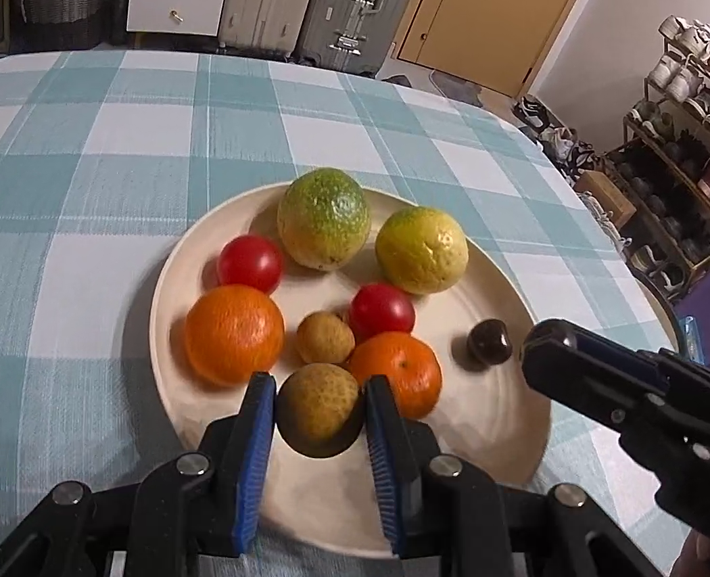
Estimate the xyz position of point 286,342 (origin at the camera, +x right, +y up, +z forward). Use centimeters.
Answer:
(-3.1, -2.5, 18.9)

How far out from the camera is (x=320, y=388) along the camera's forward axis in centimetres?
11.8

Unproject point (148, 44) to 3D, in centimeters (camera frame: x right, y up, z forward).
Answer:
(-75.6, 91.7, 122.1)

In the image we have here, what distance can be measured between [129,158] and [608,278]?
41.7 cm

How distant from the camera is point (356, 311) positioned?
0.19 m

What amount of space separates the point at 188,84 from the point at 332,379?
31.4 centimetres

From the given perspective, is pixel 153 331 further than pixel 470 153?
No

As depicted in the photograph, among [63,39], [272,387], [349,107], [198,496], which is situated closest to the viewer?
[198,496]

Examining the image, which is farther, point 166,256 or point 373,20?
point 373,20

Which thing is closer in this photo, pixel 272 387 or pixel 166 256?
pixel 272 387

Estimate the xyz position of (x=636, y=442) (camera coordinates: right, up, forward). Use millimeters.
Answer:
(92, -50, 106)

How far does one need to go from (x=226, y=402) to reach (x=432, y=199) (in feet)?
0.74

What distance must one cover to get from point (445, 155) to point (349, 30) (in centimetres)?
124.2

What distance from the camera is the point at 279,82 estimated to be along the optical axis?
14.37 inches

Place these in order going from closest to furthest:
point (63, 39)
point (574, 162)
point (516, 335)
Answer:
point (516, 335) < point (63, 39) < point (574, 162)

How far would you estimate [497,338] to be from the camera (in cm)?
21.0

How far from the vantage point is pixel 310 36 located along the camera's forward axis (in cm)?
132.3

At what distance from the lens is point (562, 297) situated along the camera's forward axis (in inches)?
11.82

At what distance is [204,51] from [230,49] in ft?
0.34

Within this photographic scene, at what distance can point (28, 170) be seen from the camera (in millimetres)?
199

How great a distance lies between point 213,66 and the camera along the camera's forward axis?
13.71 inches

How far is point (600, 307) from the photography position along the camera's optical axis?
1.030 ft

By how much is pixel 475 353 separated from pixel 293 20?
1.46 metres
